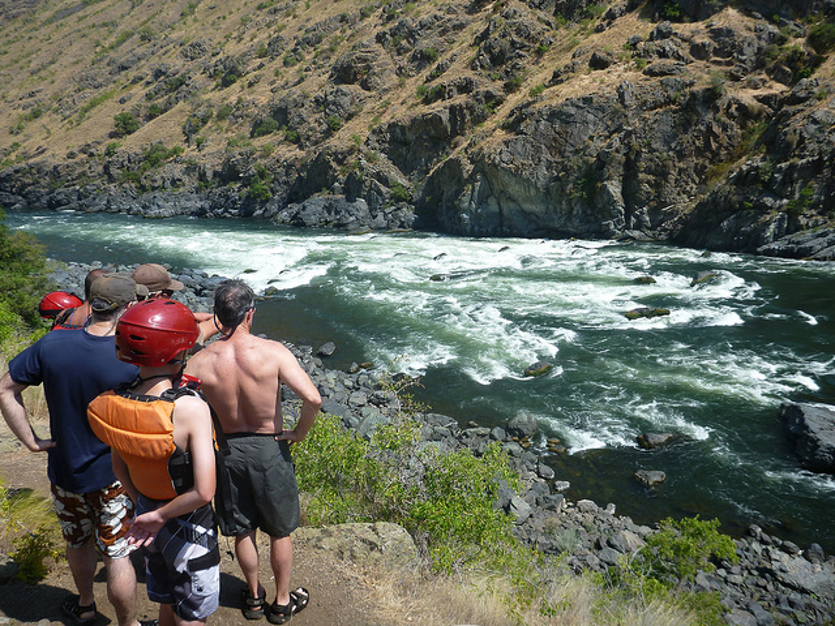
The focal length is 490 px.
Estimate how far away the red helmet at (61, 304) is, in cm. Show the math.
Opposite edges: (40, 316), (77, 297)
True size ~ 34.7 cm
Size in the image = sqrt((77 - 40)**2 + (316 - 297)**2) = 42 px
Distance from the camera = focal length * true size / size in the image = 490 * 34.7 / 42 = 404.8 cm
